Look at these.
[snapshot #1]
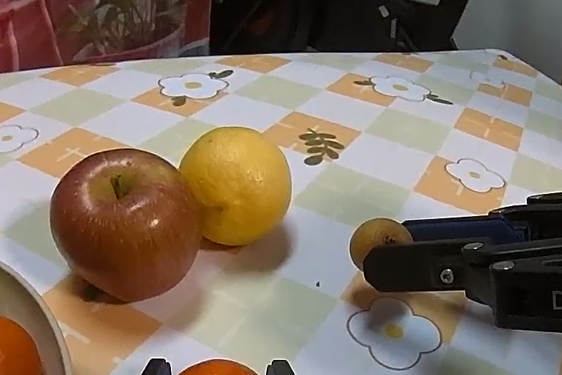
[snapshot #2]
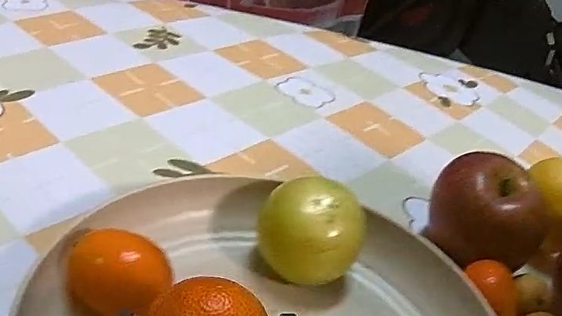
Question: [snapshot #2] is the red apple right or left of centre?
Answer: right

